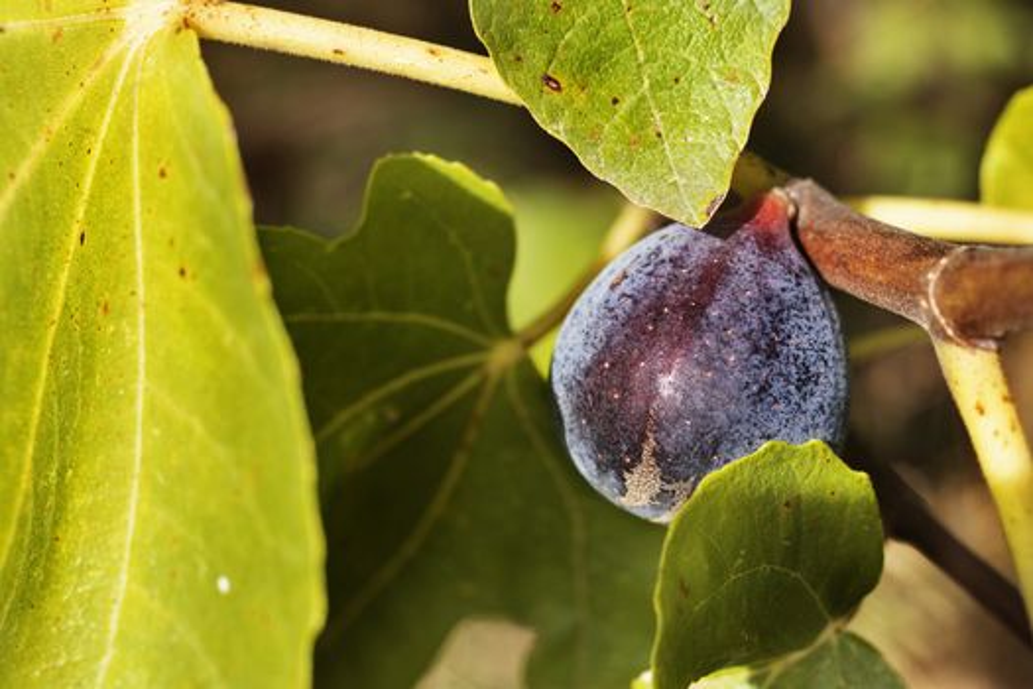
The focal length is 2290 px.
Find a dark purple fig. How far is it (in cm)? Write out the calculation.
Pixel: (699, 359)
Edges: (573, 457), (809, 268)
Size in pixels = sqrt((809 - 573)^2 + (457 - 268)^2) = 302 px
Actual size: about 4.4 cm
Depth = focal length * actual size / size in pixels = 2290 * 4.4 / 302 = 33.4 cm
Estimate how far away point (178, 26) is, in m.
0.33
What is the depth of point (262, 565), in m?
0.28
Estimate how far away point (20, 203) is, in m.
0.33
